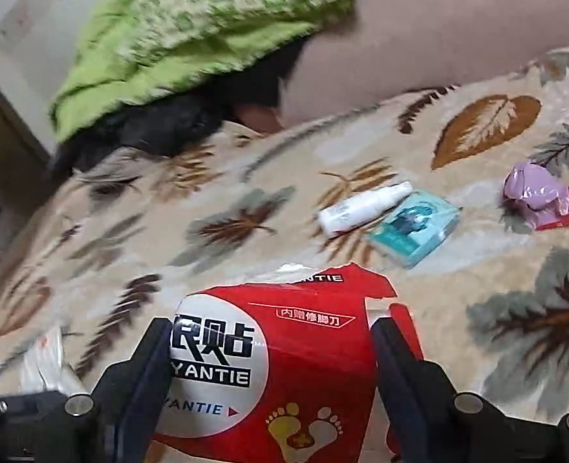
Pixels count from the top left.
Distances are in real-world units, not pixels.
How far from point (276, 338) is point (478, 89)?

roughly 52.4 centimetres

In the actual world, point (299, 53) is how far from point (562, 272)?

Close to 50.5 centimetres.

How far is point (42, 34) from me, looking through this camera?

Close to 96.8 centimetres.

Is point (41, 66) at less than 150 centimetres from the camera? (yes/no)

Yes.

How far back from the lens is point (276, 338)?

Looks like 11.0 centimetres.

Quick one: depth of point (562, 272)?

Roughly 25.9 centimetres.

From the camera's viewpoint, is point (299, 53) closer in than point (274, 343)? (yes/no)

No.

